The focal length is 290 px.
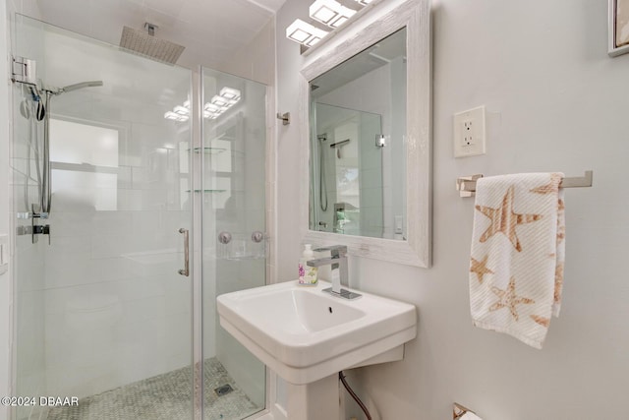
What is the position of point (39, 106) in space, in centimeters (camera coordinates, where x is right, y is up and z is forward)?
(-139, 52, 146)

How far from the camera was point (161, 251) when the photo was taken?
1.93 m

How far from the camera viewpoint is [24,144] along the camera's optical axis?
4.16 feet

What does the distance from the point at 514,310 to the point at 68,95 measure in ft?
7.27

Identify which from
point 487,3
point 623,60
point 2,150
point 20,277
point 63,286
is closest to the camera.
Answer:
point 623,60

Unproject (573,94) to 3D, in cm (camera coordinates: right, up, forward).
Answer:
(60, 27, 68)

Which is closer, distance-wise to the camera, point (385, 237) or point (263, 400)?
point (385, 237)

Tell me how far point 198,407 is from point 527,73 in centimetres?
215

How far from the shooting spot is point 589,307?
2.16 ft

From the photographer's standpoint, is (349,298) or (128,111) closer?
(349,298)

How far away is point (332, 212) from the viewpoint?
54.3 inches

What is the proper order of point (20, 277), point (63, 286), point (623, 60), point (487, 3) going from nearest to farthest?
point (623, 60) → point (487, 3) → point (20, 277) → point (63, 286)

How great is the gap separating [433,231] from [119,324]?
1959 millimetres

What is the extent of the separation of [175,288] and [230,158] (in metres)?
0.95

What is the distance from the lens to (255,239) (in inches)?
71.7

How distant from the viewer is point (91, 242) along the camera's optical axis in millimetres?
1732

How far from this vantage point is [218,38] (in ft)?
6.48

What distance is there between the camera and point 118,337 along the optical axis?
5.99ft

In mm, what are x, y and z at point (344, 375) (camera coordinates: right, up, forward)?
(129, -709, 1244)

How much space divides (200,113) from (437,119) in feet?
4.39

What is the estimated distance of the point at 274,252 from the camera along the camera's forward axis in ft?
5.92

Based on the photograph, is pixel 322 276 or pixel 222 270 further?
pixel 222 270

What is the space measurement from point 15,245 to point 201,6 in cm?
153
